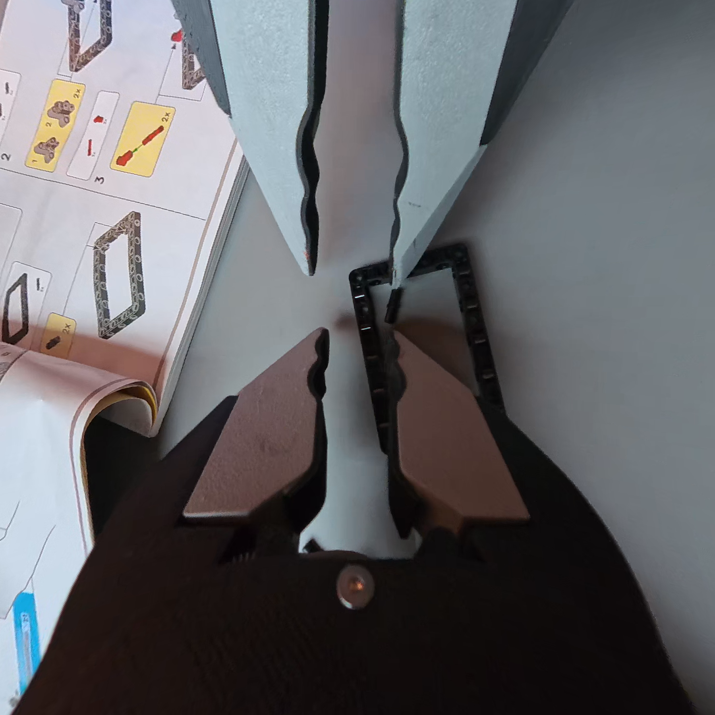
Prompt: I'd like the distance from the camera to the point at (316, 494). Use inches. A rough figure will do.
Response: 3 inches

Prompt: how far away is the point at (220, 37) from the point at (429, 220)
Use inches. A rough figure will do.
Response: 3 inches

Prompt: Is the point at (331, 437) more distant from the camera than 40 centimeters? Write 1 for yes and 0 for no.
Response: 0

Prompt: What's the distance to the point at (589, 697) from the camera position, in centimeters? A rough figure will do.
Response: 4 centimeters

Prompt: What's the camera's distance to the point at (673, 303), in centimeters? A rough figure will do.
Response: 13 centimeters

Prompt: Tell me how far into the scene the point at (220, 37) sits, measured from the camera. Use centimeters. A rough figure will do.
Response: 8 centimeters

